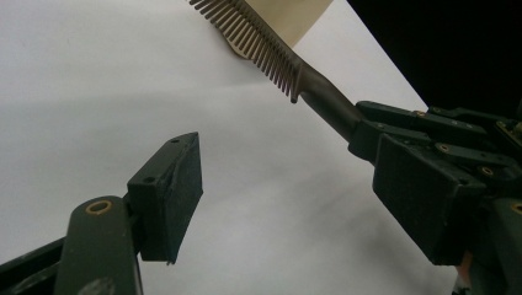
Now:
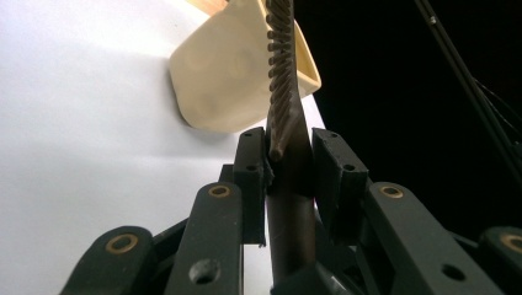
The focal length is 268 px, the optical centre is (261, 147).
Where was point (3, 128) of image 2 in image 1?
[121, 83]
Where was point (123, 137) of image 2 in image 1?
[196, 76]
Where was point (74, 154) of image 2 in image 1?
[168, 93]
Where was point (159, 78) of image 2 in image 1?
[206, 26]
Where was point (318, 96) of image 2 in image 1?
[362, 16]
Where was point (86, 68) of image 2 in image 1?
[153, 31]
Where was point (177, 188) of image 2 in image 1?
[249, 108]
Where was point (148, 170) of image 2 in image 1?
[222, 97]
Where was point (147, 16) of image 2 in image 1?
out of view
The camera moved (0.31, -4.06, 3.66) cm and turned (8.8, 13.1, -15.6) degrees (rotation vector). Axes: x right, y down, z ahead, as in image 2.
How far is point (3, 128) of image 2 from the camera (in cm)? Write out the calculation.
In image 1: (121, 83)
Lens distortion: small
Corrected for the turn = (121, 83) rotated by (-8.8, -13.1, 15.6) degrees = (60, 71)
Disparity in x = 60 − 3 = 57 px
Pixels from centre = 60 − 261 = -201 px
Depth = (focal length × move right − pixels from centre × move ahead) ÷ disparity = (268 × 0.31 − (-201) × 3.66) ÷ 57 = (83.08 − (-735.66)) ÷ 57 = 818.74 ÷ 57 = 14.4 cm
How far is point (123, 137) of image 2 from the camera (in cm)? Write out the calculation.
In image 1: (196, 76)
Lens distortion: small
Corrected for the turn = (196, 76) rotated by (-8.8, -13.1, 15.6) degrees = (148, 91)
Disparity in y = 91 − 137 = -46 px
Pixels from centre = 91 − 147 = -56 px
Depth = (focal length × move down − pixels from centre × move ahead) ÷ disparity = (268 × (-4.06) − (-56) × 3.66) ÷ (-46) = (-1088.08 − (-204.96)) ÷ (-46) = -883.12 ÷ (-46) = 19.2 cm
